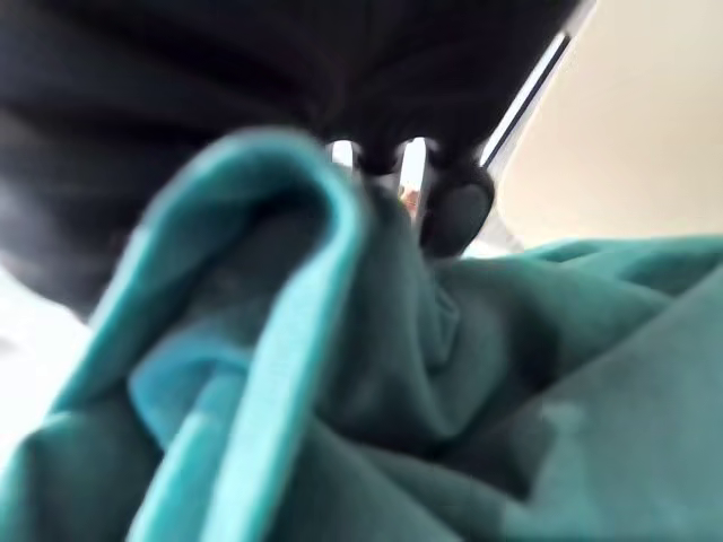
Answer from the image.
What distance separates the spot at (706, 84) from the camera? Tell me briefly.
About 21.1 centimetres.

what's the real distance the spot at (566, 51) to the spot at (398, 272)
Tell me briefly.
That's roughly 30.2 centimetres.

Which is the closer of the two, the spot at (664, 89) or the spot at (208, 492)? Tell me briefly.
I'd say the spot at (208, 492).

